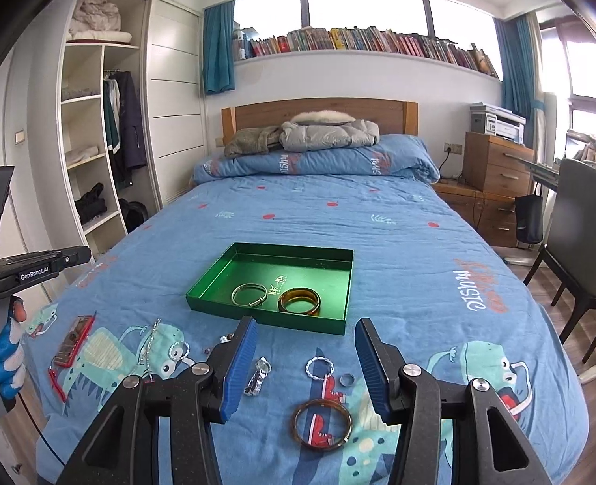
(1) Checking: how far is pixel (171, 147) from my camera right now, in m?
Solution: approx. 1.544 m
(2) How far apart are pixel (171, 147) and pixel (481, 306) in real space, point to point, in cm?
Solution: approx. 194.5 cm
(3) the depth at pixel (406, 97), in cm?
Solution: approx. 151.2 cm
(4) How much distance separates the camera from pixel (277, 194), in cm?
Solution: approx. 107.2 cm
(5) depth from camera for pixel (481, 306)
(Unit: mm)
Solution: approx. 370 mm
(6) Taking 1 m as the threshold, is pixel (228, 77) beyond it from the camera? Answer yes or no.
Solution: yes
